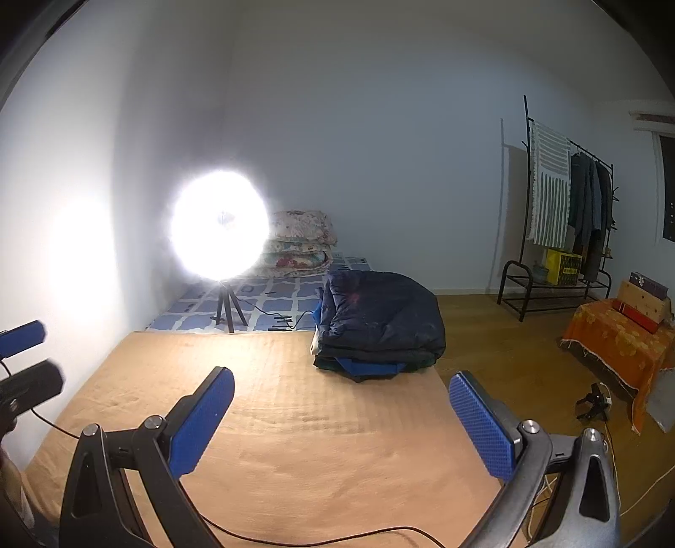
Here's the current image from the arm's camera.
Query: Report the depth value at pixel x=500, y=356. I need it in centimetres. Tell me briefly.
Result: Maybe 118.3 centimeters.
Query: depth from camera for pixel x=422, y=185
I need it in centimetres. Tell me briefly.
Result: Roughly 171.7 centimeters from the viewpoint.
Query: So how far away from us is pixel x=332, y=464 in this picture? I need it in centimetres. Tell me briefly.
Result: 36.7 centimeters from the camera.
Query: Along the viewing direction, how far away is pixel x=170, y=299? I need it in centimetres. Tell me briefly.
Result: Close to 107.3 centimeters.
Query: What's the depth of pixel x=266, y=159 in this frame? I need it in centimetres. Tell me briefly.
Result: Estimated at 156.5 centimeters.
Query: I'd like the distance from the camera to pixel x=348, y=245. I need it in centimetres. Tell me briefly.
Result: 182.2 centimeters or so.
